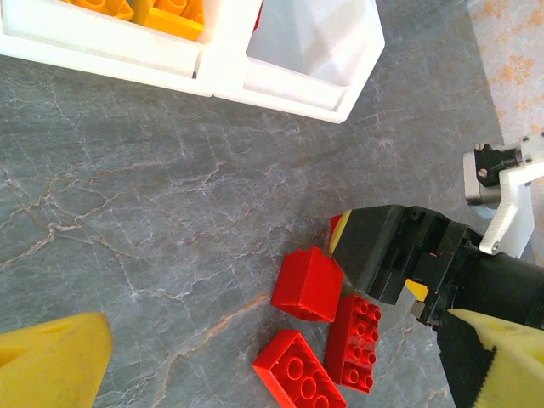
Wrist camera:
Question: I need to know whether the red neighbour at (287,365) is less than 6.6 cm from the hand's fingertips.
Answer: No.

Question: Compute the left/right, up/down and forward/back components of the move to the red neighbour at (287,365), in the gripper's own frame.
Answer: Right by 1.0 cm, down by 10.5 cm, forward by 7.1 cm.

